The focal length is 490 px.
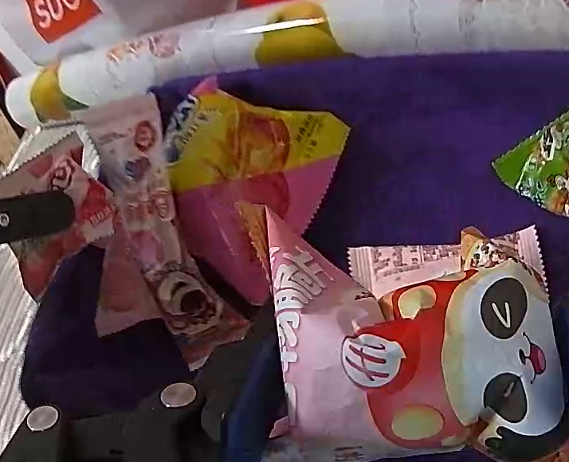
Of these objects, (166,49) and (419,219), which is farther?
(166,49)

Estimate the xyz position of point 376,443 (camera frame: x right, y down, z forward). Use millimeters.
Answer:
(16, 42, 90)

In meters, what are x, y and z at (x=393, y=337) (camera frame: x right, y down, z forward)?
(0.020, 0.021, 0.093)

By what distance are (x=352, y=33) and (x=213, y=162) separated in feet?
0.317

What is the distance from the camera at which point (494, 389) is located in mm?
87

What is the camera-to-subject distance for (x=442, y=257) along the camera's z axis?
18.4cm

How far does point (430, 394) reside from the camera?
0.089 m

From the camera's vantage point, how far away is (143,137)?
0.676ft

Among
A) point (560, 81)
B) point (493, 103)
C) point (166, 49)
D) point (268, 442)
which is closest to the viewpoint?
point (268, 442)

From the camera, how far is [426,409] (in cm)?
8.9

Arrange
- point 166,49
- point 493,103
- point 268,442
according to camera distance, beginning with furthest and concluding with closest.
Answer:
point 166,49 → point 493,103 → point 268,442

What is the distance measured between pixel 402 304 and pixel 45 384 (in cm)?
20.1

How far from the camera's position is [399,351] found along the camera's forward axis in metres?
0.091

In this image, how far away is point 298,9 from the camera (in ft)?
0.799

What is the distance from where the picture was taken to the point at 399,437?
0.089 m

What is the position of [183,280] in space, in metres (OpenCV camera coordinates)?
(-0.044, 0.022, 0.209)

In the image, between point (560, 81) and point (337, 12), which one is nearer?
point (560, 81)

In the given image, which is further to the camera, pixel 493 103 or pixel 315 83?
pixel 315 83

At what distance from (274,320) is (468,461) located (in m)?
0.105

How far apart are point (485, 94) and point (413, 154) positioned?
4.7 centimetres

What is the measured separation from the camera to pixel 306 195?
0.235m

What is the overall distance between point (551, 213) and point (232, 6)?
10.64 inches

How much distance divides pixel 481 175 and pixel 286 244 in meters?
0.141
